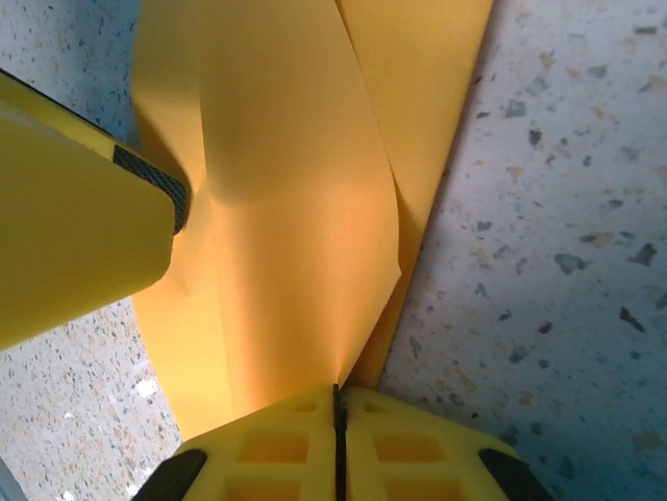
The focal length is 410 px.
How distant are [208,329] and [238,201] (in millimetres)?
40

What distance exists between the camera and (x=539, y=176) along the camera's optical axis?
0.218 feet

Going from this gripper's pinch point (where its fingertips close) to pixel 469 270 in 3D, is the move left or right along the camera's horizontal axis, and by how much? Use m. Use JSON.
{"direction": "right", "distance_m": 0.023}

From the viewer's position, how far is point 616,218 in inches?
2.42

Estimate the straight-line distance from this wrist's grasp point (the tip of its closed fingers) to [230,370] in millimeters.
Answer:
33

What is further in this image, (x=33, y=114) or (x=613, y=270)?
(x=33, y=114)

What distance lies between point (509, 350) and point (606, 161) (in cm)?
3.5

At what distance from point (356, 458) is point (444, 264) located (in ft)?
0.123

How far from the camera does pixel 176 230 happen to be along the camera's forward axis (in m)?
0.115

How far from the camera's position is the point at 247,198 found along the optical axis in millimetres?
96

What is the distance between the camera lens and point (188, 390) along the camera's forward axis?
12.6 cm

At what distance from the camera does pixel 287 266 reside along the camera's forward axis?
0.093m

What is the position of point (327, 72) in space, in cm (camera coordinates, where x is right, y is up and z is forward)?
(-0.1, 3.7, 8.2)

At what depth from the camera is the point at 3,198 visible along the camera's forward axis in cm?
4.4

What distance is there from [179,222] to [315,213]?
0.156 feet

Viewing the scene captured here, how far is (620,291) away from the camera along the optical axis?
0.205 feet

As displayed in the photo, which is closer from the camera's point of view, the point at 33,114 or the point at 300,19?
the point at 300,19

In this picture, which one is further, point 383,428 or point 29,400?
point 29,400

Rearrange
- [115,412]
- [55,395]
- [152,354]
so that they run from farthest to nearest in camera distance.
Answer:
[55,395], [115,412], [152,354]

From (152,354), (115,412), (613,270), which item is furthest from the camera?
(115,412)

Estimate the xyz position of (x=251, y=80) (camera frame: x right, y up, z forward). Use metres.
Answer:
(-0.019, 0.039, 0.092)

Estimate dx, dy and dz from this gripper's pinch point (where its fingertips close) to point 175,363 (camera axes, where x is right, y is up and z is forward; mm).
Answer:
(-51, 1, 34)

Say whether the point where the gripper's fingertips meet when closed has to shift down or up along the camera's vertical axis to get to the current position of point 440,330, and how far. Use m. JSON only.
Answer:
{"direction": "up", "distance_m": 0.020}

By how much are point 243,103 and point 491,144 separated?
5.6 centimetres

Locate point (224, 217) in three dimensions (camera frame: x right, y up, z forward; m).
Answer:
(-0.027, 0.009, 0.100)

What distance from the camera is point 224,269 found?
102mm

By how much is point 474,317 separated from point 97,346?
0.484 ft
